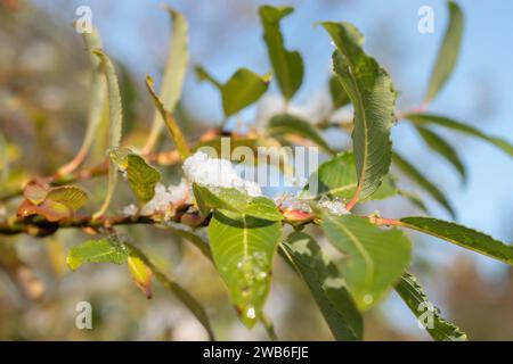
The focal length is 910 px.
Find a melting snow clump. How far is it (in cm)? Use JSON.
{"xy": [217, 174], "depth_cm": 26.8}
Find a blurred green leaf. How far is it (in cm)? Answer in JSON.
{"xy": [366, 105], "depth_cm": 24.6}
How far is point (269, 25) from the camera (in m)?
0.340
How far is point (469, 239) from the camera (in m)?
0.241
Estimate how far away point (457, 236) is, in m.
0.241
